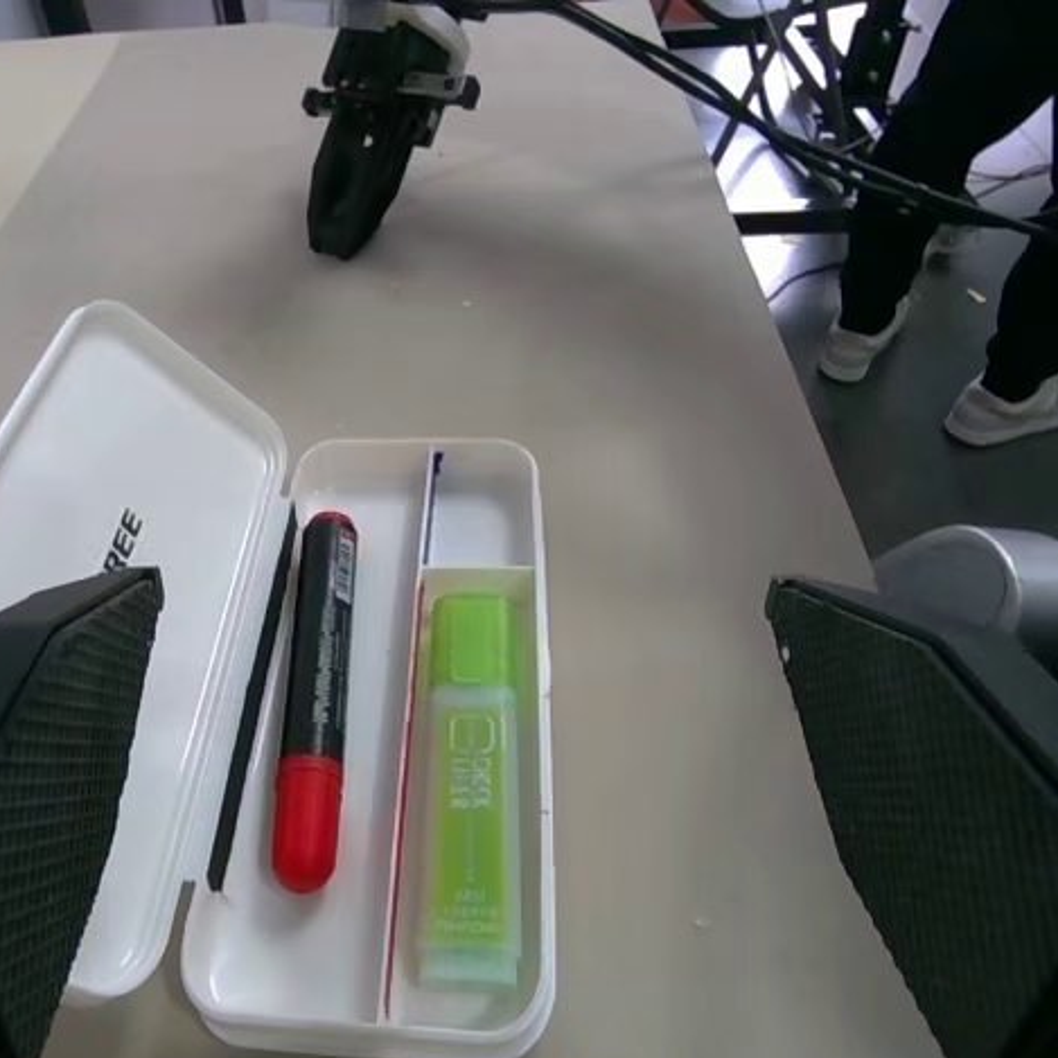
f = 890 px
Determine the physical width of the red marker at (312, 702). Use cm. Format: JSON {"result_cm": 1.6}
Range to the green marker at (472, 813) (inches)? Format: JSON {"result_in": 9.0}
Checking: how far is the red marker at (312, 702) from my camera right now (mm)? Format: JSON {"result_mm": 246}
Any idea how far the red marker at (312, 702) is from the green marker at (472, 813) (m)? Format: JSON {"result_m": 0.053}
